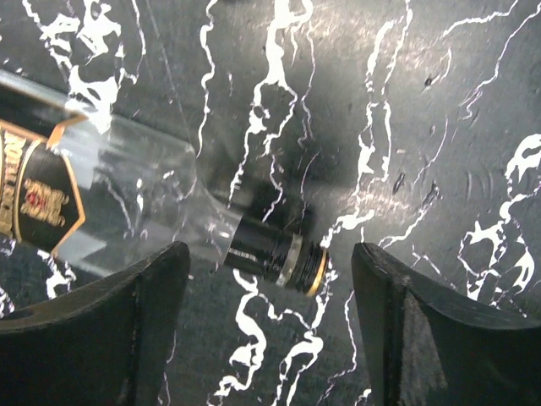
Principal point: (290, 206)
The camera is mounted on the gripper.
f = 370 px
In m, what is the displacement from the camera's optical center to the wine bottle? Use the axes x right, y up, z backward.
(-0.092, 0.009, -0.157)

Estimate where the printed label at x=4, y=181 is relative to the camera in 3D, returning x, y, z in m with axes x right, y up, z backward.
(-0.124, 0.011, -0.157)

